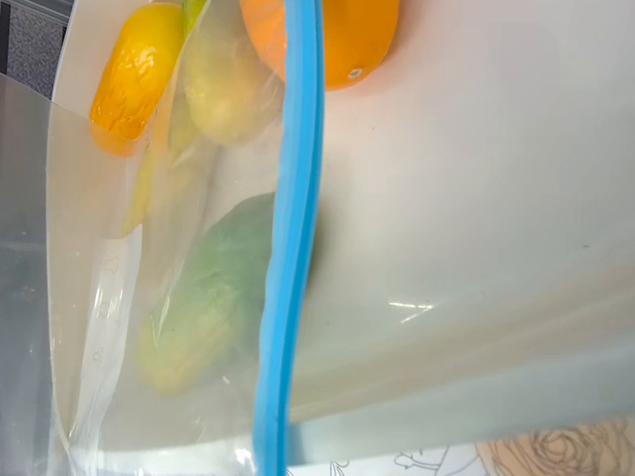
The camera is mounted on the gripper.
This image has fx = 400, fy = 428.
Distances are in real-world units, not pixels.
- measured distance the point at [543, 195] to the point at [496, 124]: 2.5 centimeters
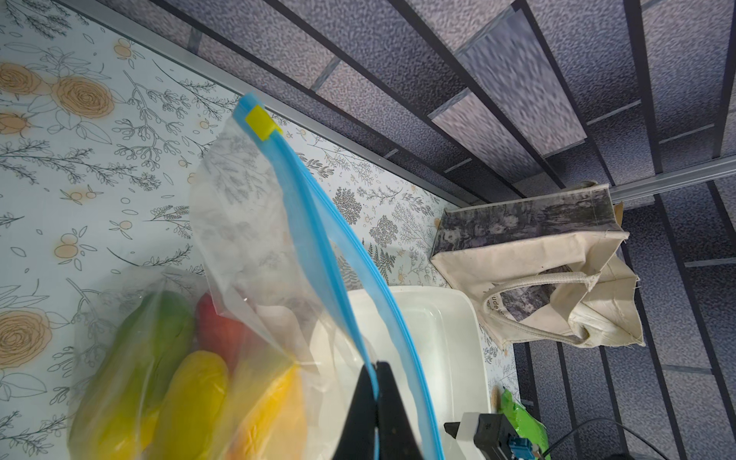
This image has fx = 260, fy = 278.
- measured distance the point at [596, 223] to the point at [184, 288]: 61.9 centimeters
